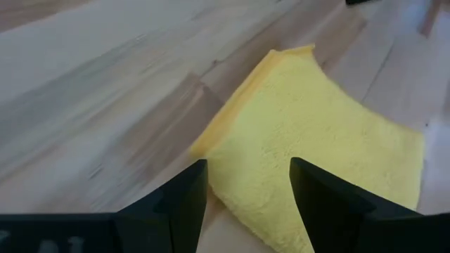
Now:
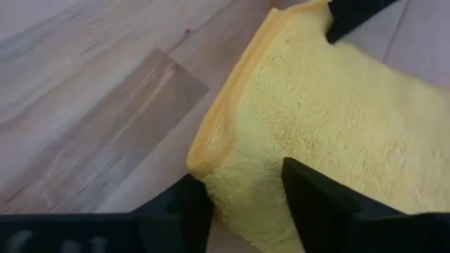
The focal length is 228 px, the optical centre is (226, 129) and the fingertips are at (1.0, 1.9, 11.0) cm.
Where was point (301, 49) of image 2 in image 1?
[291, 81]
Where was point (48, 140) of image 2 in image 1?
[116, 135]
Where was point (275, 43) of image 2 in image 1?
[271, 75]
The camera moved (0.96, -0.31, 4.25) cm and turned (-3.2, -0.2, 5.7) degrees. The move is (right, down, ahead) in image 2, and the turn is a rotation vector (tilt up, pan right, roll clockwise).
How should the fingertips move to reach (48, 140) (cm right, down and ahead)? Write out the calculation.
Match in image 1: (116, 135)
Lens distortion: small
With the camera's turn undone = (116, 135) rotated by (3.2, 0.2, -5.7) degrees = (118, 133)
Shift in x = 118 - 48 = 70 px
Pixels from centre = 118 - 226 = -108 px
Depth = (focal length × move right - pixels from centre × move ahead) / shift = (228 × 0.96 - (-108) × 4.25) / 70 = (218.88 - (-459)) / 70 = 677.88 / 70 = 9.7 cm
Right of the camera = (x - centre x) × depth / focal length = (48 - 226) × 9.7 / 228 = -7.6 cm
Down from the camera = (y - centre y) × depth / focal length = (140 - 129) × 9.7 / 228 = 0.5 cm
From the fingertips = (right, down, depth) - fingertips = (-7.6, 0.5, 9.7) - (1.0, 1.9, 11.0) = (-8.6, -1.4, -1.3) cm
Would closing now pinch that exact spot? no
